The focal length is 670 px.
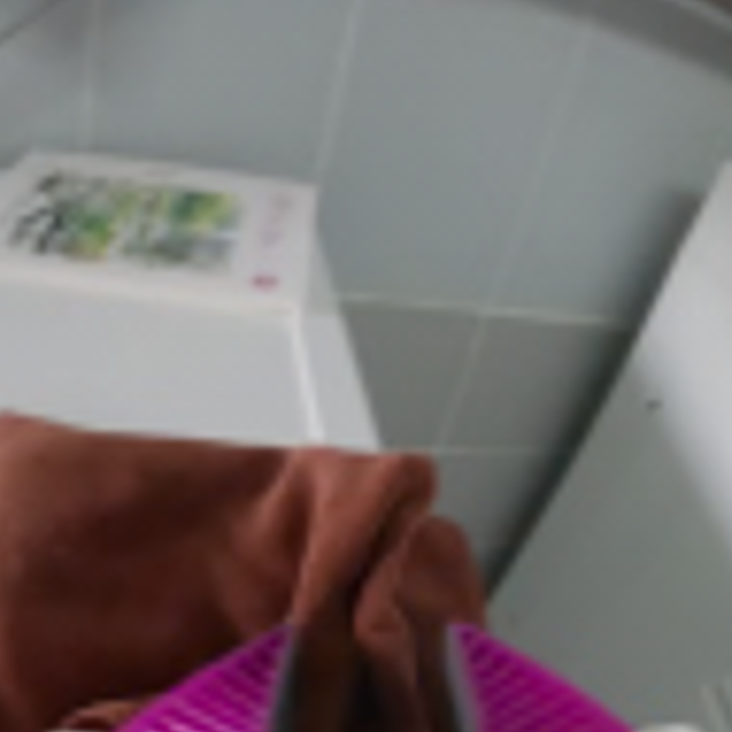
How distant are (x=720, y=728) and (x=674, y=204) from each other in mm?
507

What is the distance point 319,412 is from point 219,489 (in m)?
0.105

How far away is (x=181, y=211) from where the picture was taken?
1.437 feet

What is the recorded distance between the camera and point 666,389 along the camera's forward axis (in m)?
0.579

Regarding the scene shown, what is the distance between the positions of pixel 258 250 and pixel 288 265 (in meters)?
0.026

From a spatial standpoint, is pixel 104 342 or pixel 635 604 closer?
pixel 104 342

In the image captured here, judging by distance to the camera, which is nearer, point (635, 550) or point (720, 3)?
point (720, 3)

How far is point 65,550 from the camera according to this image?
18.9cm

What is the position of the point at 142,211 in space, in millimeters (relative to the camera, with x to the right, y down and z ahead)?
(-150, -104, 429)

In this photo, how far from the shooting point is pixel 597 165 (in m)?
0.597

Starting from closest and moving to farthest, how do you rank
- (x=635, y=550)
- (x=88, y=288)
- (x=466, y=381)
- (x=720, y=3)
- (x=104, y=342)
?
1. (x=104, y=342)
2. (x=88, y=288)
3. (x=720, y=3)
4. (x=635, y=550)
5. (x=466, y=381)

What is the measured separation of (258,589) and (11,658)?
0.266 ft

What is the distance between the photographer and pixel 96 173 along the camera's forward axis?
1.498 feet

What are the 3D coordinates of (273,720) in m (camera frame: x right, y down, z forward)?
(-0.016, 0.063, 0.108)

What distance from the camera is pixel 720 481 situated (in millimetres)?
494

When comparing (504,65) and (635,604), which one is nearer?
(504,65)

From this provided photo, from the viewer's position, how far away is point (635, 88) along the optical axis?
0.551 metres

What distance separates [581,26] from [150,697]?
56.9 cm

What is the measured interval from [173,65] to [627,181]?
43.3 centimetres

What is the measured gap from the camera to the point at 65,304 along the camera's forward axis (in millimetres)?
352

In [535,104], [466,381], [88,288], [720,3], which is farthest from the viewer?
[466,381]

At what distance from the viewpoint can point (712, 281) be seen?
0.526 metres

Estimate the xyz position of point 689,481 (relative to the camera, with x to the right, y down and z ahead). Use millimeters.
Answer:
(280, 99, 531)
